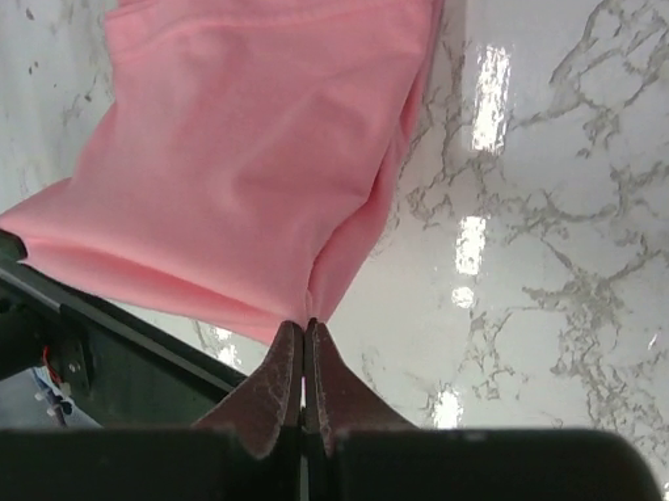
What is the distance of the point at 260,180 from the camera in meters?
0.204

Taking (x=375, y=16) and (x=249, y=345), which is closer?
(x=375, y=16)

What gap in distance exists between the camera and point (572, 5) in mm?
166

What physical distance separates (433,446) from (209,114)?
228 millimetres

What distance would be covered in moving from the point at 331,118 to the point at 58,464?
0.187 metres

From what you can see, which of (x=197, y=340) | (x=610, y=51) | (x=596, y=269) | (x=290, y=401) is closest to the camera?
(x=290, y=401)

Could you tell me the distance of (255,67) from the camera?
9.16 inches

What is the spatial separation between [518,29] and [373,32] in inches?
2.15

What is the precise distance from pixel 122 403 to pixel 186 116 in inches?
12.22

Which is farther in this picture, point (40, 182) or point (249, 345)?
point (40, 182)

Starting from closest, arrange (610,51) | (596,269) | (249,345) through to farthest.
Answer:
(610,51) → (596,269) → (249,345)

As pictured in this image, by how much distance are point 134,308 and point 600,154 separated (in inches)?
13.32

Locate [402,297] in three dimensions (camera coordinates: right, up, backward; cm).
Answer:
(3.1, -2.2, -23.9)

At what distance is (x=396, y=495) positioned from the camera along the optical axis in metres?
0.031

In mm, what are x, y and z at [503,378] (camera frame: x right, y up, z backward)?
(72, -55, -220)

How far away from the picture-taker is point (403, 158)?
21.1cm

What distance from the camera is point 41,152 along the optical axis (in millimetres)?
411

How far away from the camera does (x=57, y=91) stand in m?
0.368

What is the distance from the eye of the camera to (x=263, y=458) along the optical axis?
0.135 ft

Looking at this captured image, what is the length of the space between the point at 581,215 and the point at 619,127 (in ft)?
0.102

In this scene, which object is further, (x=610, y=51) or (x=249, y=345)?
(x=249, y=345)

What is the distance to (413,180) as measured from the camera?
0.218 meters

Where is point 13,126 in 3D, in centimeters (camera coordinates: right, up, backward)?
(-27.5, 10.6, -42.7)
